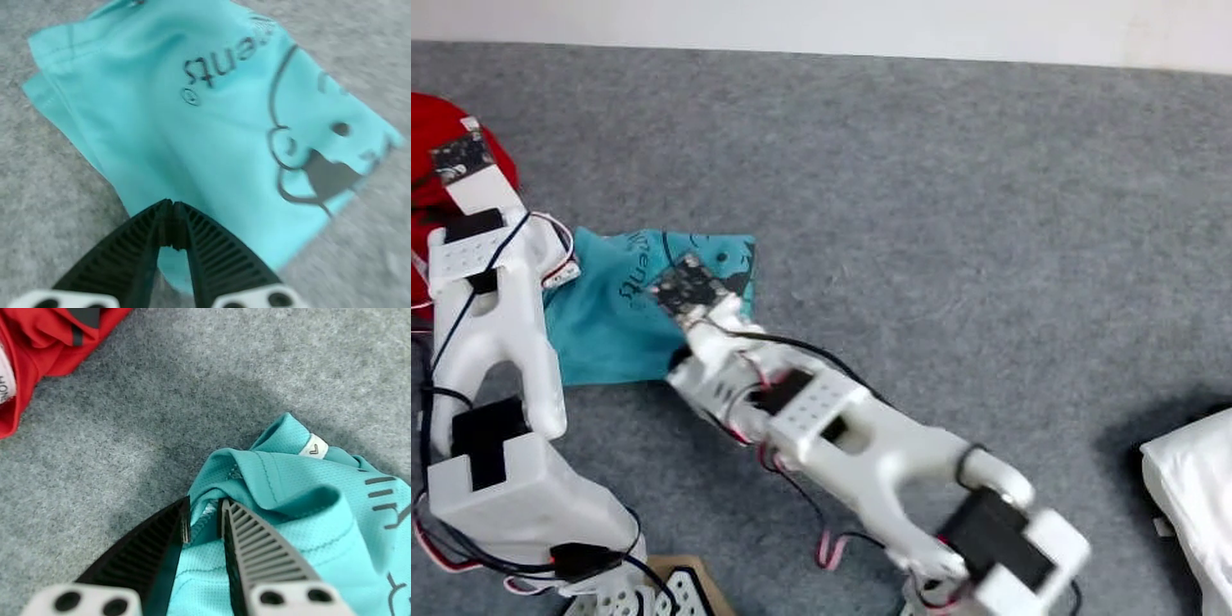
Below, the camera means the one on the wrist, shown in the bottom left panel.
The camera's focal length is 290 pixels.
If I'm looking through this camera, how far away is the surface at (169, 343)?
=> ~14.2 cm
If I'm looking through this camera, how far away is the teal shirt at (308, 520)?
=> ~12.1 cm
If I'm looking through this camera, how far away is the surface at (342, 441)?
=> ~15.1 cm
If I'm looking through this camera, how far away is the surface at (56, 483)?
=> ~14.6 cm
If I'm looking through this camera, how far away is the surface at (104, 563)?
=> ~8.6 cm
If I'm looking through this camera, how far away is the surface at (175, 520)?
=> ~11.5 cm
What depth does the camera see the surface at (146, 328) at?
=> ~14.0 cm
